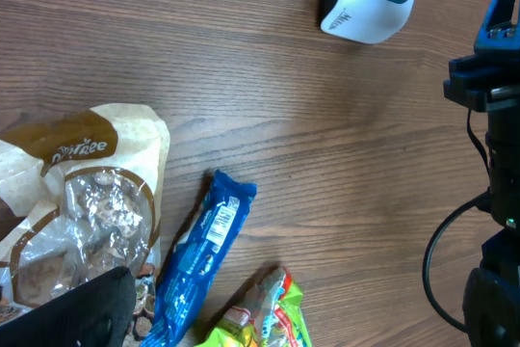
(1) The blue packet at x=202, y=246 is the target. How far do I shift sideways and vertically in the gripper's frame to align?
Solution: To line the gripper up with the blue packet at x=202, y=246 in its own frame, it should move 8.7 cm to the left and 11.7 cm down.
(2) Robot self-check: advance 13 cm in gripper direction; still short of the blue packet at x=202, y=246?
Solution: Yes
